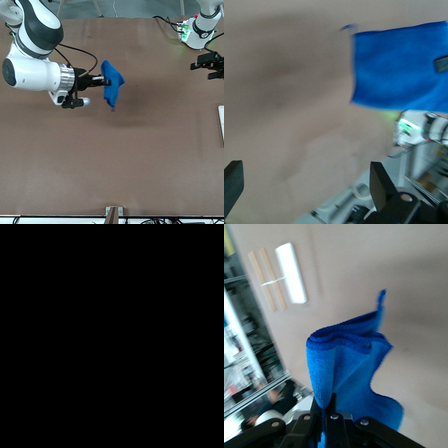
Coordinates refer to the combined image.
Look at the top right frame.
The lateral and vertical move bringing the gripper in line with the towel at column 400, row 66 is 0.17 metres right and 0.09 metres up.
